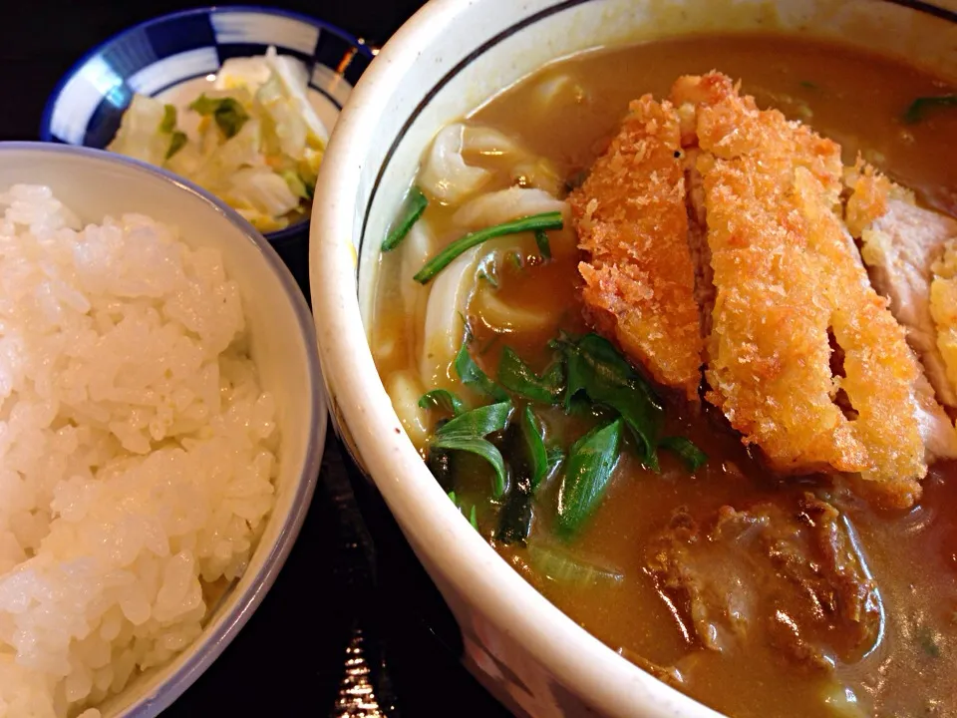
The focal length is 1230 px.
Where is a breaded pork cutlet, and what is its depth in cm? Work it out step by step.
Location: (797, 300)
Edges: (714, 73), (899, 504)
Size in pixels = √((899 − 714)² + (504 − 73)²) = 469 px
Actual size ≈ 9.5 cm
Depth = focal length × actual size / size in pixels = 1230 × 9.5 / 469 = 24.9 cm
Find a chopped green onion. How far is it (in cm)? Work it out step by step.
Location: (485, 235)
Edges: (414, 277), (559, 211)
Size in pixels = √((559 − 414)² + (277 − 211)²) = 159 px
Actual size ≈ 3.5 cm
Depth = focal length × actual size / size in pixels = 1230 × 3.5 / 159 = 27.1 cm
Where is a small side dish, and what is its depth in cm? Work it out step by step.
Location: (236, 137)
Edges: (125, 115), (322, 155)
Size in pixels = √((322 − 125)² + (155 − 115)²) = 201 px
Actual size ≈ 6.0 cm
Depth = focal length × actual size / size in pixels = 1230 × 6.0 / 201 = 36.7 cm
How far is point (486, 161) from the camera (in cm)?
28.9
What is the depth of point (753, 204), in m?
0.261
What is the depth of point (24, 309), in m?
0.298
